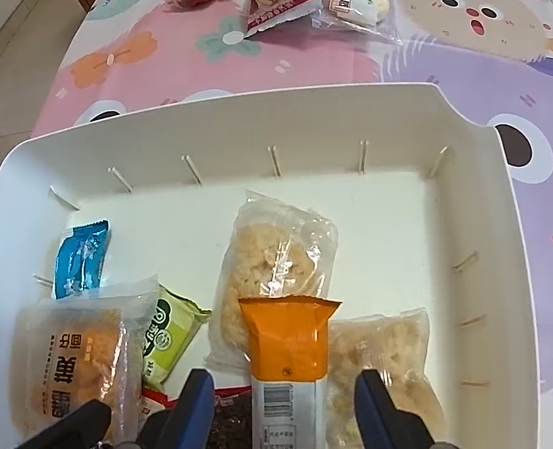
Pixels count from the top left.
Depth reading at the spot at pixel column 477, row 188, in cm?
19.9 cm

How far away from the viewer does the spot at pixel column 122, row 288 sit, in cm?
26.4 cm

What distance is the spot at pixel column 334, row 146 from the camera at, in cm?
24.8 cm

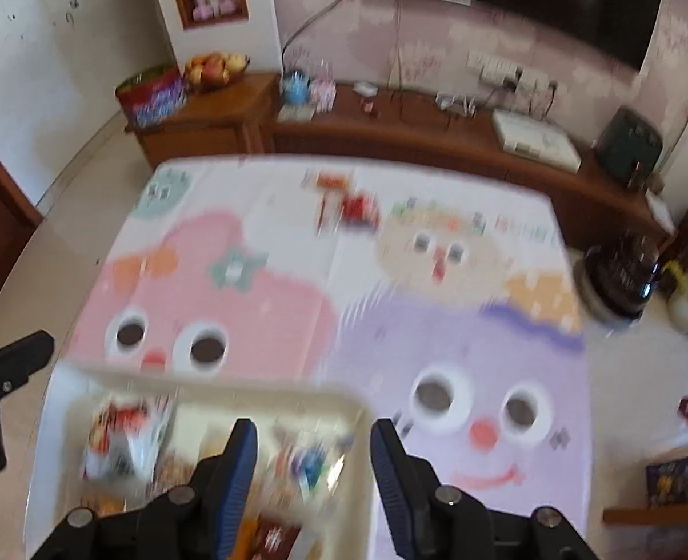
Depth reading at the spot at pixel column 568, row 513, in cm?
25.2 cm

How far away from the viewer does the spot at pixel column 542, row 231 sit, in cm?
46.5 cm

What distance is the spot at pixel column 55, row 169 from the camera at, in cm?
156.6 cm

